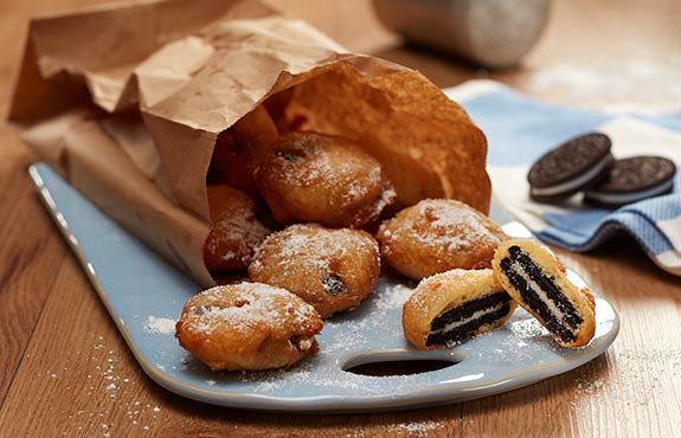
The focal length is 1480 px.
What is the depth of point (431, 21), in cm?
99.1
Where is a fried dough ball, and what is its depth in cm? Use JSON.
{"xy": [248, 327], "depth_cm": 56.2}
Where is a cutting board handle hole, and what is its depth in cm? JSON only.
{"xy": [396, 364], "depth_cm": 59.0}
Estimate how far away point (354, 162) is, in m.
0.660
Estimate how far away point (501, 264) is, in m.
0.592
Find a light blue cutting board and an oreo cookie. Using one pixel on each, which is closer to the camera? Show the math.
Light blue cutting board: pixel (338, 339), depth ≈ 59.4 cm
Oreo cookie: pixel (633, 181), depth ≈ 72.5 cm
Compare the depths: 59.4 < 72.5
Closer to the camera: light blue cutting board
